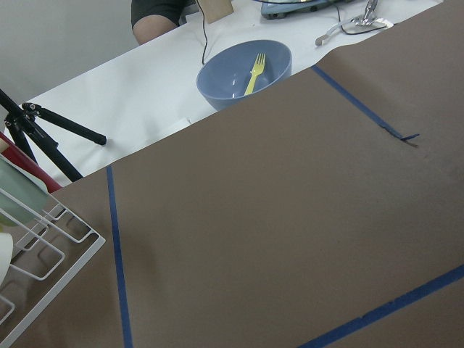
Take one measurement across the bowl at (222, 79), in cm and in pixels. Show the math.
True size ~ 19.1 cm
Edges: (200, 91), (287, 48)
Apparent size = sqrt((287 - 200)**2 + (91 - 48)**2) = 97 px
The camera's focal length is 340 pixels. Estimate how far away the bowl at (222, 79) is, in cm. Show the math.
Depth = focal length * true size / apparent size = 340 * 19.1 / 97 = 66.9 cm
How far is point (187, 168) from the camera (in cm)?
51.9
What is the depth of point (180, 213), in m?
0.466
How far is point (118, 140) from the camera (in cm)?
80.0
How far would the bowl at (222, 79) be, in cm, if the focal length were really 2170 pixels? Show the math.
Depth = focal length * true size / apparent size = 2170 * 19.1 / 97 = 427.3 cm
